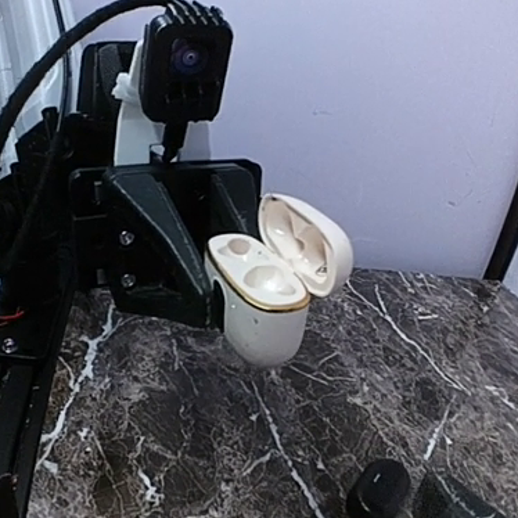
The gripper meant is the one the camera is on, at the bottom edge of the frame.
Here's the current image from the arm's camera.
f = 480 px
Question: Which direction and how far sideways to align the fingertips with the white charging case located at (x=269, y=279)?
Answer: 0.7 in right

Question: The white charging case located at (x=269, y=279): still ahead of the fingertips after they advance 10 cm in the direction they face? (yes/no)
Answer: no

